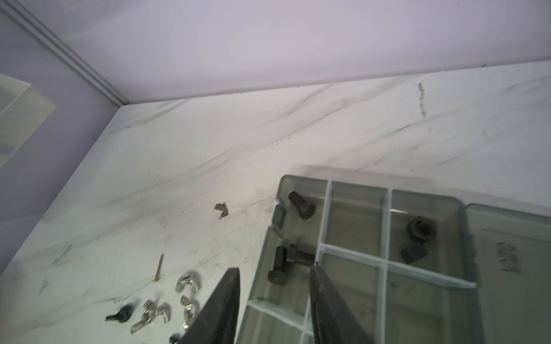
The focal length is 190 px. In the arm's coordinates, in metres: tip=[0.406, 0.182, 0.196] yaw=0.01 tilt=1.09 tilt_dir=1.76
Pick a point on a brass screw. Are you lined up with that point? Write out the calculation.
Brass screw: at (158, 269)
Where the gripper would land, going straight down: (317, 292)
Error right in the image ≈ -0.251 m
Error up in the image ≈ 0.035 m
Image right, in the arm's axes = (cos(yaw), sin(yaw)) = (cos(0.01), sin(0.01)) = (1.000, 0.010)
Image up, in the arm's axes = (-sin(yaw), cos(yaw)) = (-0.010, 1.000)
Move = error right × image right + error up × image up = -0.251 × (1.000, 0.010) + 0.035 × (-0.010, 1.000) = (-0.251, 0.032) m
Goal = tip + move = (0.406, 0.182) + (-0.251, 0.032) = (0.155, 0.214) m
Distance to move = √((-0.251)² + 0.032²) = 0.253 m
Lined up (within 0.02 m)? 0.253 ≥ 0.02, so no
